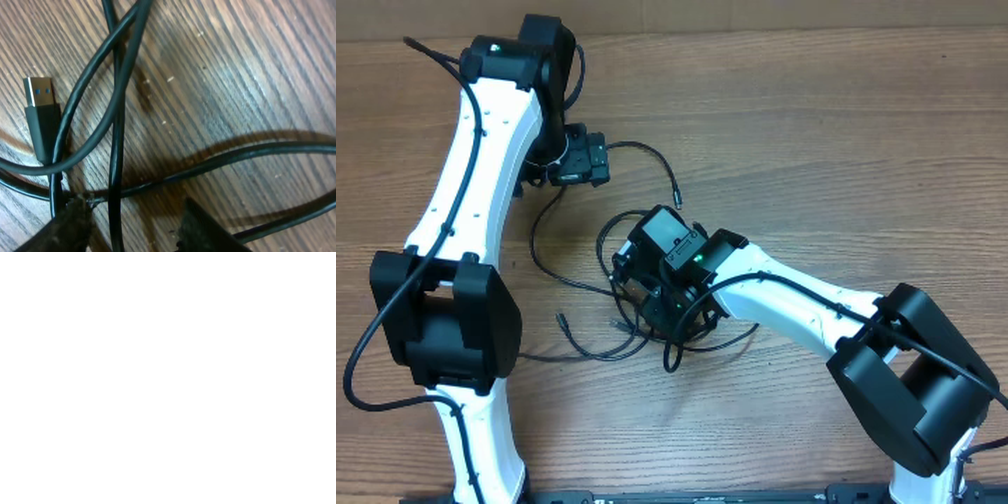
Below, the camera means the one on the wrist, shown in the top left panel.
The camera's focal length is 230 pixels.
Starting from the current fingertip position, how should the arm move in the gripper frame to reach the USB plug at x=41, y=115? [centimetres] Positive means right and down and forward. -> (-4.4, -3.2, +2.3)
